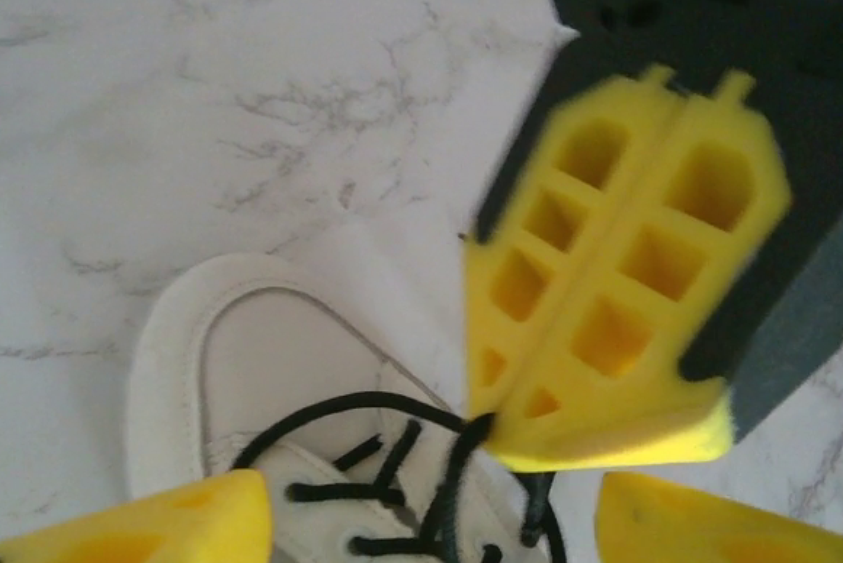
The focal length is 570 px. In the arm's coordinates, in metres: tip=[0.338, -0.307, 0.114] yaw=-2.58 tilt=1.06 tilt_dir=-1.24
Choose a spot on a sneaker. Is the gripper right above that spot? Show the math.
Sneaker: pixel (255, 355)
Where the gripper would land: (363, 535)
Gap right in the picture ≈ -0.029 m
Gap up in the picture ≈ 0.046 m
Picture right, in the arm's axes = (cos(yaw), sin(yaw)) = (cos(-2.58), sin(-2.58)) = (-0.846, -0.533)
Picture up, in the arm's axes = (-sin(yaw), cos(yaw)) = (0.533, -0.846)
Move = gap right * picture right + gap up * picture up = -0.029 * (-0.846, -0.533) + 0.046 * (0.533, -0.846) = (0.049, -0.023) m
Goal = tip + move = (0.338, -0.307) + (0.049, -0.023) = (0.387, -0.330) m
Length of the move = sqrt(0.049^2 + (-0.023)^2) = 0.054 m
Lined up (within 0.02 m)? 0.054 >= 0.02, so no
